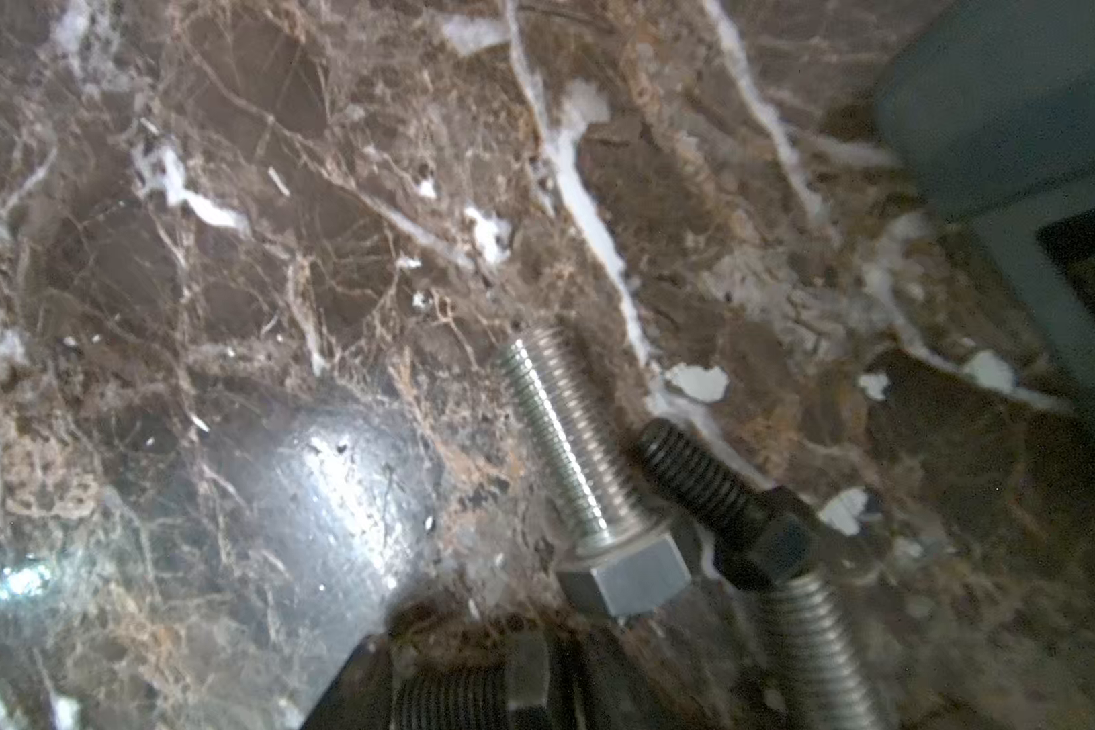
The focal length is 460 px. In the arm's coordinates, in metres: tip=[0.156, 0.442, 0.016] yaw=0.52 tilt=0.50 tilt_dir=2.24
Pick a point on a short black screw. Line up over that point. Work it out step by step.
Short black screw: at (464, 704)
Spot straight below the gripper: (483, 650)
Offset right in the picture ~ -0.004 m
Offset up in the picture ~ -0.007 m
Picture right, in the arm's axes = (cos(yaw), sin(yaw)) = (cos(0.52), sin(0.52)) = (0.868, 0.497)
Picture up, in the arm's axes = (-sin(yaw), cos(yaw)) = (-0.497, 0.868)
Move = offset right * picture right + offset up * picture up = -0.004 * (0.868, 0.497) + (-0.007) * (-0.497, 0.868) = (0.000, -0.008) m
Target = tip + move = (0.156, 0.442) + (0.000, -0.008) = (0.156, 0.434) m
Distance to move = sqrt(0.000**2 + (-0.008)**2) = 0.008 m
Already lined up (within 0.02 m)? 0.008 < 0.02, so yes
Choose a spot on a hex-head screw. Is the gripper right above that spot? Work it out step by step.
Hex-head screw: at (582, 461)
Spot straight below the gripper: (483, 650)
Offset right in the picture ~ 0.019 m
Offset up in the picture ~ 0.040 m
Picture right, in the arm's axes = (cos(yaw), sin(yaw)) = (cos(0.52), sin(0.52)) = (0.868, 0.497)
Picture up, in the arm's axes = (-sin(yaw), cos(yaw)) = (-0.497, 0.868)
Move = offset right * picture right + offset up * picture up = 0.019 * (0.868, 0.497) + 0.040 * (-0.497, 0.868) = (-0.003, 0.044) m
Target = tip + move = (0.156, 0.442) + (-0.003, 0.044) = (0.153, 0.486) m
Distance to move = sqrt((-0.003)**2 + 0.044**2) = 0.044 m
Lined up (within 0.02 m)? 0.044 >= 0.02, so no
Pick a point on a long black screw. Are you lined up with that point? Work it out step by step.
Long black screw: at (714, 489)
Spot straight below the gripper: (483, 650)
Offset right in the picture ~ 0.043 m
Offset up in the picture ~ 0.035 m
Picture right, in the arm's axes = (cos(yaw), sin(yaw)) = (cos(0.52), sin(0.52)) = (0.868, 0.497)
Picture up, in the arm's axes = (-sin(yaw), cos(yaw)) = (-0.497, 0.868)
Move = offset right * picture right + offset up * picture up = 0.043 * (0.868, 0.497) + 0.035 * (-0.497, 0.868) = (0.020, 0.052) m
Target = tip + move = (0.156, 0.442) + (0.020, 0.052) = (0.176, 0.494) m
Distance to move = sqrt(0.020**2 + 0.052**2) = 0.056 m
Lined up (within 0.02 m)? 0.056 >= 0.02, so no
